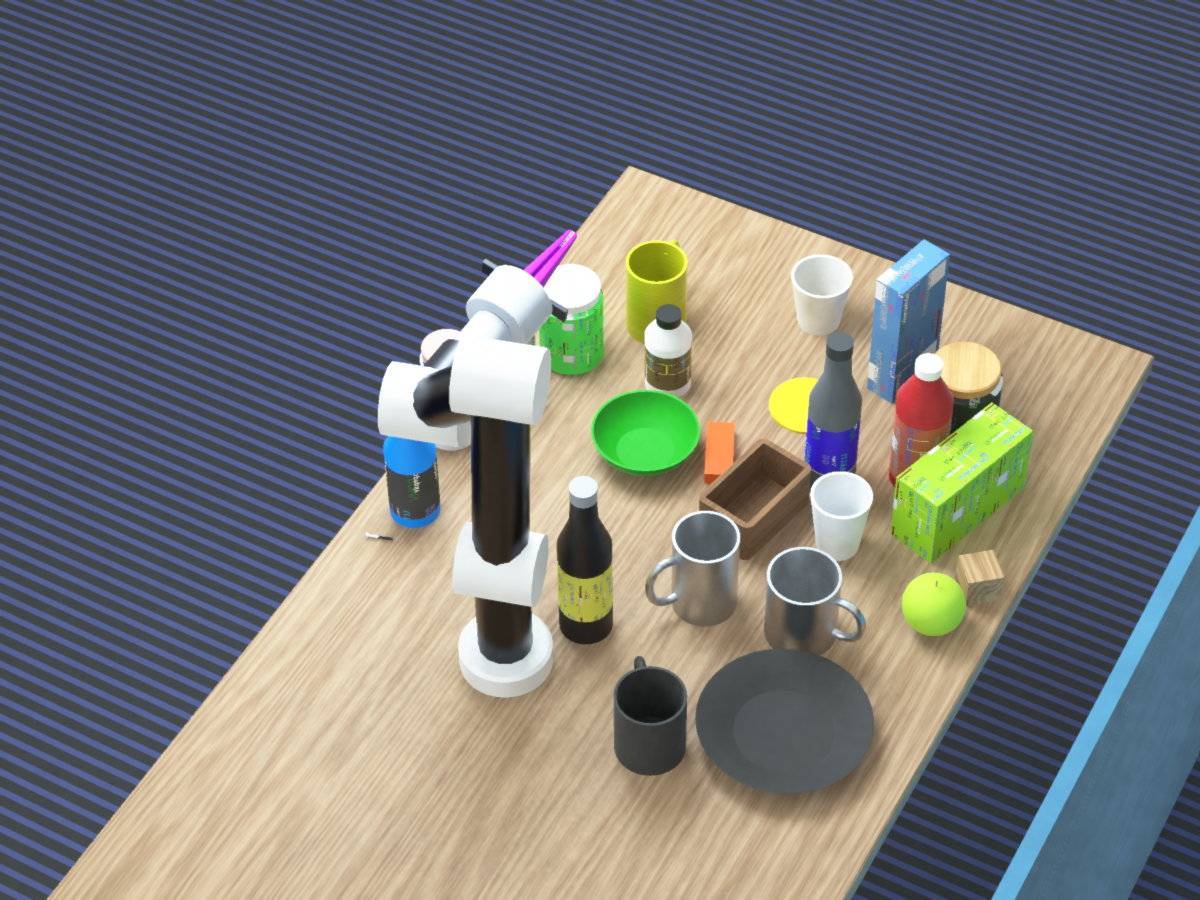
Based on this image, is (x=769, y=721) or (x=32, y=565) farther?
(x=32, y=565)

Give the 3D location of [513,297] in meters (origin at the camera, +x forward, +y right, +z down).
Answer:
(2.902, -0.091, -0.161)

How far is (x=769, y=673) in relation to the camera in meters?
2.988

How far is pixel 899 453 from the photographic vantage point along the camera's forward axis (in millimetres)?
3134

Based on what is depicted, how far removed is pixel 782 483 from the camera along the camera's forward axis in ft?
10.418

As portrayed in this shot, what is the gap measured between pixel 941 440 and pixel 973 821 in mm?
827

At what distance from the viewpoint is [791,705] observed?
296.9cm

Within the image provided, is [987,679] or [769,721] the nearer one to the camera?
[769,721]

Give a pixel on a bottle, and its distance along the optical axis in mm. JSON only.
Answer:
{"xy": [834, 413], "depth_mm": 3063}

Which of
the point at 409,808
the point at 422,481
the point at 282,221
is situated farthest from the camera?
the point at 282,221

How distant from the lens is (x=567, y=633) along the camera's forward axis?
303.0 cm

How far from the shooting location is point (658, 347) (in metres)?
3.216

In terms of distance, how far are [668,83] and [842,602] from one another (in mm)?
1977

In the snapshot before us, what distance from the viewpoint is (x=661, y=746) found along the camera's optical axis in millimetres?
2878

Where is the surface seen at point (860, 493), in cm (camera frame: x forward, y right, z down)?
(308.5, 29.3, 4.9)

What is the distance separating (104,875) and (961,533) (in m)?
1.023

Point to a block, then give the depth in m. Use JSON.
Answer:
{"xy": [718, 449], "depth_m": 3.199}

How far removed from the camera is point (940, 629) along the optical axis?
3001 mm

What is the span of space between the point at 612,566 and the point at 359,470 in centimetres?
126.4
